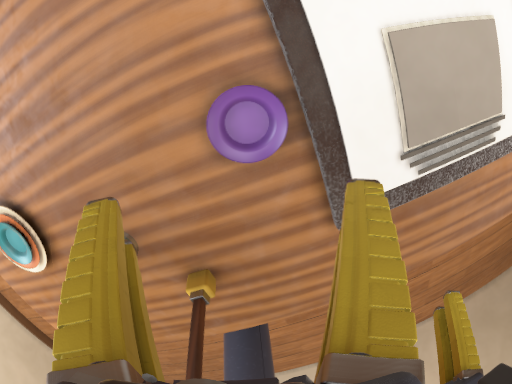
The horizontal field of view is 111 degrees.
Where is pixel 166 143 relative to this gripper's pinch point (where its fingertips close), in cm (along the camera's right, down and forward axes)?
(-10.6, -8.1, 19.0)

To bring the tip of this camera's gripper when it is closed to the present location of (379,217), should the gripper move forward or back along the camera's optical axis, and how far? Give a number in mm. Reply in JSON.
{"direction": "back", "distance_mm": 45}

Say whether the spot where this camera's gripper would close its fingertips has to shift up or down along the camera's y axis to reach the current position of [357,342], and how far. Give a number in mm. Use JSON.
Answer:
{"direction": "down", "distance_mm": 21}

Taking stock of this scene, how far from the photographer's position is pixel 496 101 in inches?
11.38

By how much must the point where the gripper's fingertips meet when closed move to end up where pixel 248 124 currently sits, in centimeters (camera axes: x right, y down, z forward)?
(0.3, -10.1, 18.2)

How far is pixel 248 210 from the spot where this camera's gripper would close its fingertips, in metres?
0.251

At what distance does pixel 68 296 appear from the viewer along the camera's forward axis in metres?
0.067

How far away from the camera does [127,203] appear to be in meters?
0.374

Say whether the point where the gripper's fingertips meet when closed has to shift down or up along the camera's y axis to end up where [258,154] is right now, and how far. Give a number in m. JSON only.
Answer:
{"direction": "up", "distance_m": 0.064}

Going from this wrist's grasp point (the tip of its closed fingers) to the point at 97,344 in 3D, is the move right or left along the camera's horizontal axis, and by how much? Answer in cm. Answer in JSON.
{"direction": "left", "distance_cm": 3.0}

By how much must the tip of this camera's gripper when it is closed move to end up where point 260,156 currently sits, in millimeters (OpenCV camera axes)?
(19, -62, 191)

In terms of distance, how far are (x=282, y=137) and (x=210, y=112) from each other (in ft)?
0.309

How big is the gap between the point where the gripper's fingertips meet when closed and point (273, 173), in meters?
0.230

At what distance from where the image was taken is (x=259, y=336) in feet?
2.334

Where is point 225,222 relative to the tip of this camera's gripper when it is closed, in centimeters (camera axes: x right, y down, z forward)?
(-3.4, 3.1, 25.8)

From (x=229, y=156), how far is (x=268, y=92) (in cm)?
9.4

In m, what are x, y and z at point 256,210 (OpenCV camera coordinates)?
(0.001, 0.028, 0.397)

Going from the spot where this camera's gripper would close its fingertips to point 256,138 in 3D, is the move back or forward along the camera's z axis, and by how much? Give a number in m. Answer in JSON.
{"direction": "forward", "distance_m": 0.192}

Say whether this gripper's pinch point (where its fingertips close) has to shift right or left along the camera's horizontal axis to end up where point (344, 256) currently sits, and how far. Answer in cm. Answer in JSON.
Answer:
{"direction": "right", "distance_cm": 4.3}

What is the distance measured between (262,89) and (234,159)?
95 millimetres
